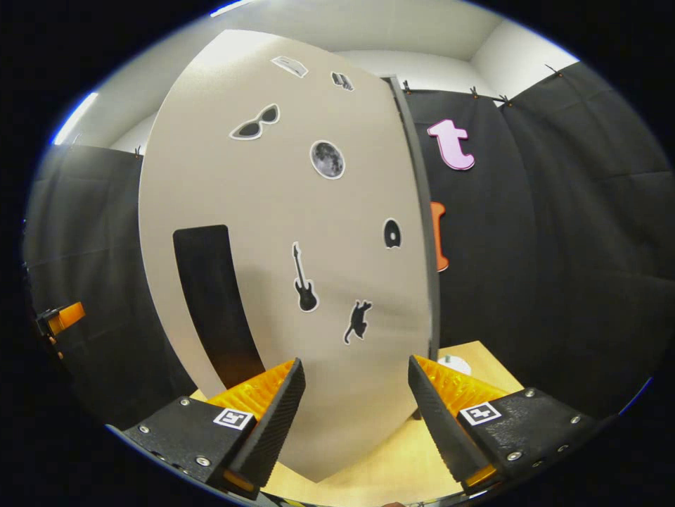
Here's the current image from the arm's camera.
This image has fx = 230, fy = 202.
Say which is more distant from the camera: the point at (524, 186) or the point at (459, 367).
the point at (524, 186)
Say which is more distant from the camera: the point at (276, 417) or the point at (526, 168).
the point at (526, 168)
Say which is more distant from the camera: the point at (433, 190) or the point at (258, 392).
the point at (433, 190)
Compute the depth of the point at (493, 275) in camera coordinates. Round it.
~85 centimeters
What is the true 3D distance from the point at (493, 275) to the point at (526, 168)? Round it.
~66 centimeters
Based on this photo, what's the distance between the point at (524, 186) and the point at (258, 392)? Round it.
~127 centimeters
